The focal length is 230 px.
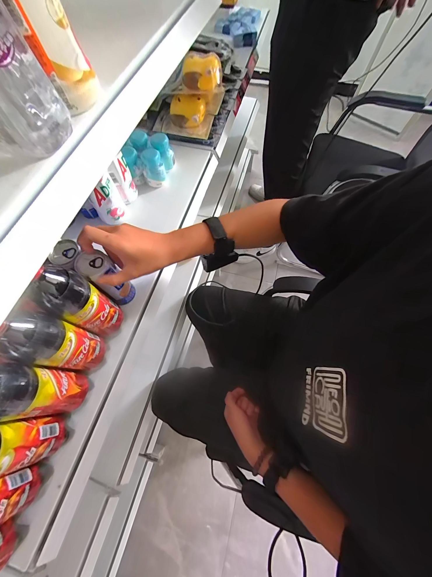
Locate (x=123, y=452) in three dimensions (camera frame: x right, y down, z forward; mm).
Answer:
(-266, 470, 645)

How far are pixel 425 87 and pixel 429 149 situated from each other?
3.122 feet

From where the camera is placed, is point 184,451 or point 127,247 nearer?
point 127,247

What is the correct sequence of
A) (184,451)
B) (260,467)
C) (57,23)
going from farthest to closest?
(184,451) → (260,467) → (57,23)

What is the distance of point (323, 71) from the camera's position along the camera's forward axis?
633 mm

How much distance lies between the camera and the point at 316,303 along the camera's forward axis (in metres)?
0.390

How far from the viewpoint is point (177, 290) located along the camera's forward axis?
772mm

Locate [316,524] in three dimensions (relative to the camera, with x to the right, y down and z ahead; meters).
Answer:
(0.153, 0.360, 0.344)

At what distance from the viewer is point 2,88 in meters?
0.153

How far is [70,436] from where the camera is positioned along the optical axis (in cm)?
35.9

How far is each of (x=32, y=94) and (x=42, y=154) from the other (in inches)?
1.59

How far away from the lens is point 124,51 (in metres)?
0.492

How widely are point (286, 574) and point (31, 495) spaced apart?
959mm

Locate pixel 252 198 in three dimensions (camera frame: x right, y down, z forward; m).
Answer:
(0.257, -0.626, 1.568)

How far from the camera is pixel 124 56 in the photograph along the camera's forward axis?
0.500m

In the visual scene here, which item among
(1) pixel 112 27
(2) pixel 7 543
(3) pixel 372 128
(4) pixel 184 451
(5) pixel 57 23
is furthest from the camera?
(3) pixel 372 128

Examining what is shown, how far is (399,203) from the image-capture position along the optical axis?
238 mm

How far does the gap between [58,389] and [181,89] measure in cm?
71.1

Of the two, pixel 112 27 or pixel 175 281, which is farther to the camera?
pixel 175 281

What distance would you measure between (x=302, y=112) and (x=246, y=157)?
0.729m

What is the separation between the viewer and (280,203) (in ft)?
1.315

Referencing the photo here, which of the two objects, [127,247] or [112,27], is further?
[112,27]

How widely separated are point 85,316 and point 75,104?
0.823 ft
